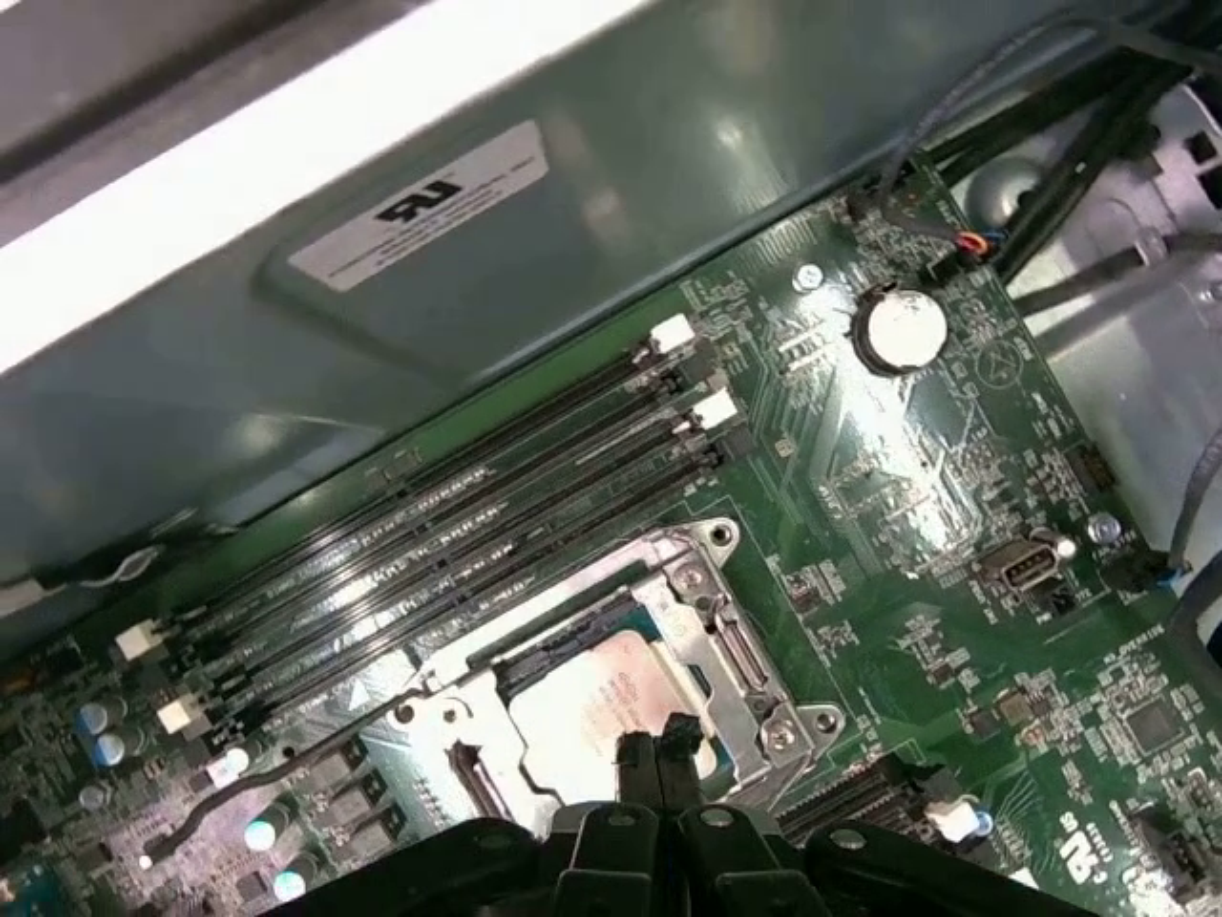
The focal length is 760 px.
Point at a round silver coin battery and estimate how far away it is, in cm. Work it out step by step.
Pixel: (898, 325)
Edge pixels: (858, 354), (943, 311)
Span in the image = √((943 − 858)² + (354 − 311)²) = 95 px
Actual span ≈ 2.3 cm
Depth = focal length × actual span ÷ span in the image = 760 × 2.3 ÷ 95 = 18.4 cm
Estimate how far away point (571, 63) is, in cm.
7.3
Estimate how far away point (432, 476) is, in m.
0.20
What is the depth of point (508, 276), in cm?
12.6
